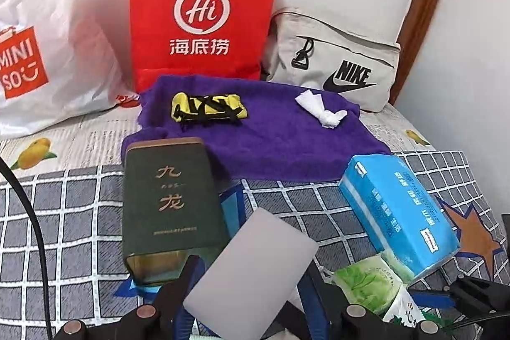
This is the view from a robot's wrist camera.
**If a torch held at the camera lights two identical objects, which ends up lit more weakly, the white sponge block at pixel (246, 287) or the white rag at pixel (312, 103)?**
The white rag.

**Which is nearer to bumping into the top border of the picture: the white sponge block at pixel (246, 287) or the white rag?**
The white rag.

